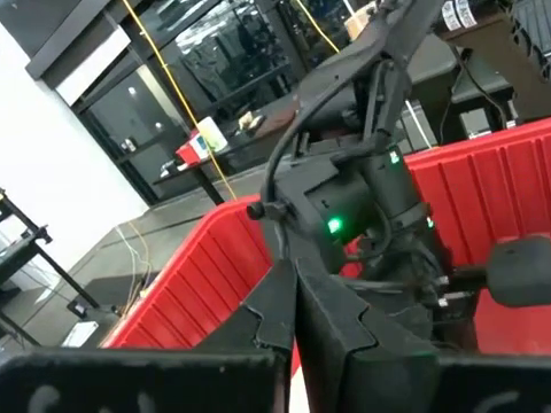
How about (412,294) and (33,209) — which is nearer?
(412,294)

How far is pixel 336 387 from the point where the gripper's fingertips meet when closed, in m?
0.047

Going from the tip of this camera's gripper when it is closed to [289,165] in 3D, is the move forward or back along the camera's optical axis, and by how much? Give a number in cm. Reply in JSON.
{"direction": "forward", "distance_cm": 18.7}

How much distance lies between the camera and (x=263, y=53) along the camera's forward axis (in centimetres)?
360.5

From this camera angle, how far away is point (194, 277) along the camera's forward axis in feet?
1.892

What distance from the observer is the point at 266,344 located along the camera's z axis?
0.058 m

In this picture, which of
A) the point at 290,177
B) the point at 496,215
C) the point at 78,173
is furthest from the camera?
the point at 78,173

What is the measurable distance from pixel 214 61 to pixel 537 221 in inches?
148.62

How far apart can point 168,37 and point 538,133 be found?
13.036ft

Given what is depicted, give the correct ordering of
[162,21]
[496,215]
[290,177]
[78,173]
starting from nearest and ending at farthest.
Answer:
1. [290,177]
2. [496,215]
3. [162,21]
4. [78,173]

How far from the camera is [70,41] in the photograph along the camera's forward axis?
3.763 meters

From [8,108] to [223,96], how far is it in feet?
7.739

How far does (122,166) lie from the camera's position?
4.843 m

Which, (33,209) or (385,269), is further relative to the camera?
(33,209)

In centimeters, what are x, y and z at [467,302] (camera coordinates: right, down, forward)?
(14.9, 7.5, 29.3)

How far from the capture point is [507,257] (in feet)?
0.880

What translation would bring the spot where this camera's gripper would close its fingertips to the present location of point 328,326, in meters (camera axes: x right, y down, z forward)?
(0.004, 0.001, -0.043)

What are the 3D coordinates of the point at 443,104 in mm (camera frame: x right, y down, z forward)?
(428, -259, 965)

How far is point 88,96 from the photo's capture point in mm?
4361

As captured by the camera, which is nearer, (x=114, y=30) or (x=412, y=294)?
(x=412, y=294)

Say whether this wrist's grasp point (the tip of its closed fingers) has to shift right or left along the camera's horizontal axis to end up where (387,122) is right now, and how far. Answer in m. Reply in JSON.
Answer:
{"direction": "right", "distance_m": 0.082}

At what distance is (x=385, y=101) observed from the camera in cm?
29.8

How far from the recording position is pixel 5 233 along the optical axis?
103.48 inches

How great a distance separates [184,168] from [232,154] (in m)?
0.453

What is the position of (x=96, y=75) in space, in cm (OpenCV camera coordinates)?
(-200.5, -147.4, 406.8)

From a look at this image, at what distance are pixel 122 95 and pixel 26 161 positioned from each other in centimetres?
128.1

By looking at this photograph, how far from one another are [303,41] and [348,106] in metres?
3.371
